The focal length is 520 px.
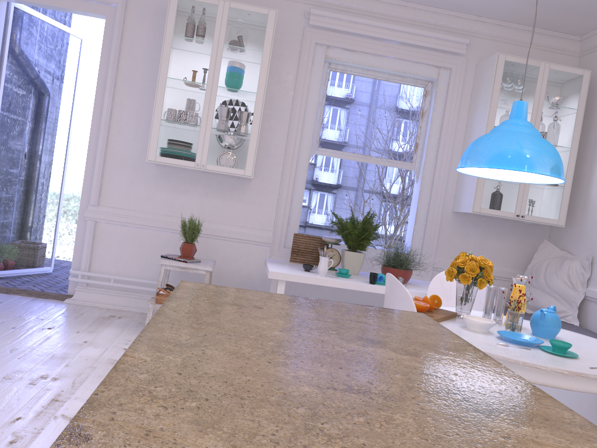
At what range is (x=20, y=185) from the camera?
4.76 m

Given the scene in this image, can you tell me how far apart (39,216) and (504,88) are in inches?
173

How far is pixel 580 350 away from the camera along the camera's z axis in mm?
2308

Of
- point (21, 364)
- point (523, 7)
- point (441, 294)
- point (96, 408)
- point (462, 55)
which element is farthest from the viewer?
point (462, 55)

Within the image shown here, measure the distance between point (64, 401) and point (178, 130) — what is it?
2.17 metres

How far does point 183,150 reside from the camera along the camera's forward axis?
3.96 metres

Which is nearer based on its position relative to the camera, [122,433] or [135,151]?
[122,433]

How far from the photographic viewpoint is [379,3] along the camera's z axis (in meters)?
4.42

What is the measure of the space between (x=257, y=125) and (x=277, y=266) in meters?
1.12

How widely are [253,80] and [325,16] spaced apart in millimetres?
905

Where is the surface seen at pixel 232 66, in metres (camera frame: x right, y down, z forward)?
(-0.50, -1.21, 3.97)

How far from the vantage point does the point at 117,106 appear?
428 centimetres

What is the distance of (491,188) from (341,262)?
1.38 meters

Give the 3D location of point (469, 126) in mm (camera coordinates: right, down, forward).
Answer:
(1493, -852, 4512)

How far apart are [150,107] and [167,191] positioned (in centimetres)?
71

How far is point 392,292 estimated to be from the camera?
2.25m

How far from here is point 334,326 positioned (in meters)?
1.07

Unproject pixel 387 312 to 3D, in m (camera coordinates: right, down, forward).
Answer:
(0.23, 0.23, 1.33)

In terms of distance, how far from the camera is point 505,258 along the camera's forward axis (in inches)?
184

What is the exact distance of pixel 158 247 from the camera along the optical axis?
4.37 metres

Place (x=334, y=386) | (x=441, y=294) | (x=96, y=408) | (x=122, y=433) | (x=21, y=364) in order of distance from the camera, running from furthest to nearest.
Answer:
1. (x=441, y=294)
2. (x=21, y=364)
3. (x=334, y=386)
4. (x=96, y=408)
5. (x=122, y=433)

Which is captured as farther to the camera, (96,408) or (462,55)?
(462,55)
